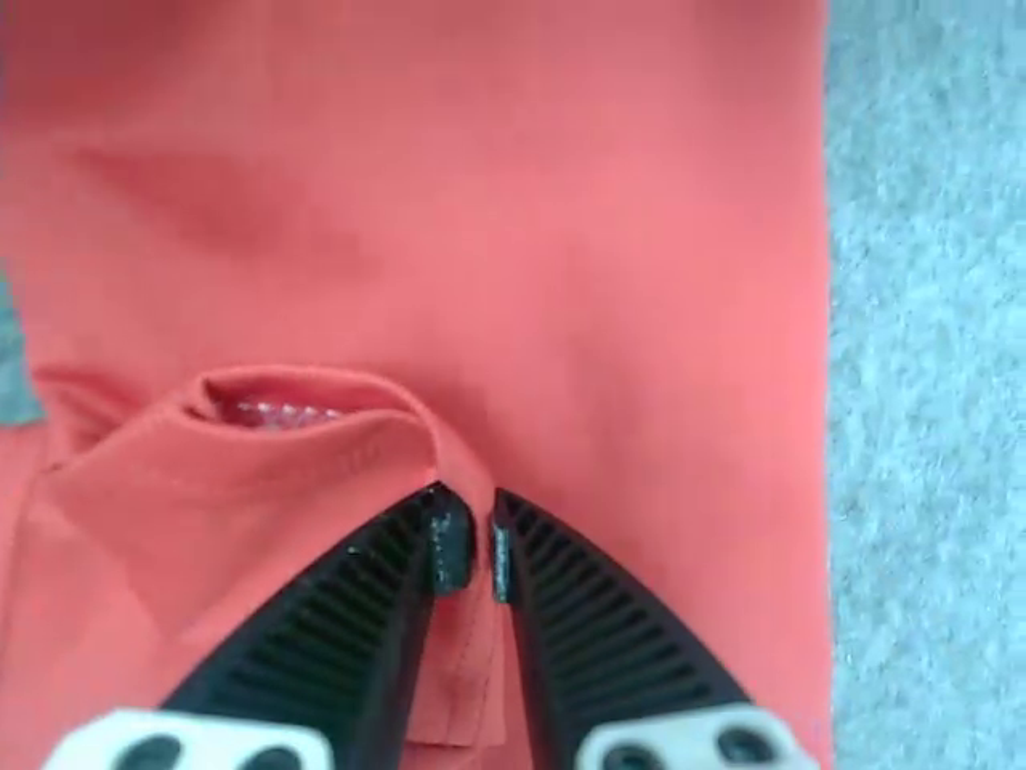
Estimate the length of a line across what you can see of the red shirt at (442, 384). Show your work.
True size ≈ 15.9 cm
Opposite edges: (36, 384), (823, 384)
Size in pixels = 823 − 36 = 787 px
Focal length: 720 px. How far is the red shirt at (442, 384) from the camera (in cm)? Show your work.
Distance = focal length × true size / size in pixels = 720 × 15.9 / 787 = 14.5 cm
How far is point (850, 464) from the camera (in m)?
0.193
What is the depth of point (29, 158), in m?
0.117
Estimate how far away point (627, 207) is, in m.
0.149
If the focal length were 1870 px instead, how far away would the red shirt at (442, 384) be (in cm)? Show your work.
Distance = focal length × true size / size in pixels = 1870 × 15.9 / 787 = 37.8 cm
